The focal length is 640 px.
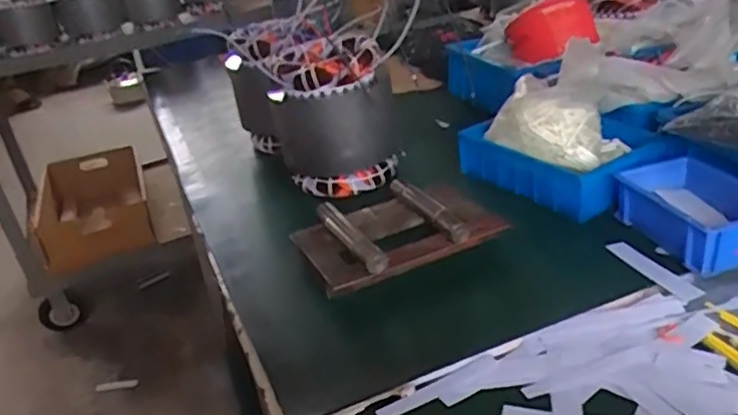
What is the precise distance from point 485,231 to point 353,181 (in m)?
0.235

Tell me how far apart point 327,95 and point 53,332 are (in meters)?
1.494

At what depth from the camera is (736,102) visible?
63.5cm

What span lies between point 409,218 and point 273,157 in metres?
0.352

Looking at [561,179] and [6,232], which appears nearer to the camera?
[561,179]

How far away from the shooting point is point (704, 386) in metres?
0.493

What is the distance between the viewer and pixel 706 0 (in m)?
0.915

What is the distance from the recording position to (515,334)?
0.557m

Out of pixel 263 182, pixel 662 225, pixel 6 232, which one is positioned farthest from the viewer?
pixel 6 232

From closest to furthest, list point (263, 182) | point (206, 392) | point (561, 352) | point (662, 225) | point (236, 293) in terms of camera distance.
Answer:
point (561, 352) → point (662, 225) → point (236, 293) → point (263, 182) → point (206, 392)

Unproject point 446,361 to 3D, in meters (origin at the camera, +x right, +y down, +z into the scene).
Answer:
(0.065, 0.128, 0.531)

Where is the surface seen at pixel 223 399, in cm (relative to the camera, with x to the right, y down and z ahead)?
(-33.1, 43.6, 145.0)

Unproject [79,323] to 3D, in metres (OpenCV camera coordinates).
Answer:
(-0.932, 0.373, 2.058)

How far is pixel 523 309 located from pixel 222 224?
1.325 ft

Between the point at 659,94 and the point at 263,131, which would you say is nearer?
the point at 659,94

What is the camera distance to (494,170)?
2.618 feet

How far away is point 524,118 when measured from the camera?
75.0 cm

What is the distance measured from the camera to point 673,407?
0.481 m

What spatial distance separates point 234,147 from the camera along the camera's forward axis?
1083mm

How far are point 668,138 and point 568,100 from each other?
11.9cm

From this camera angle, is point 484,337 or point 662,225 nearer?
point 484,337

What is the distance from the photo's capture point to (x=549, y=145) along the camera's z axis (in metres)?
0.740

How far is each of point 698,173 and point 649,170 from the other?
5.7cm
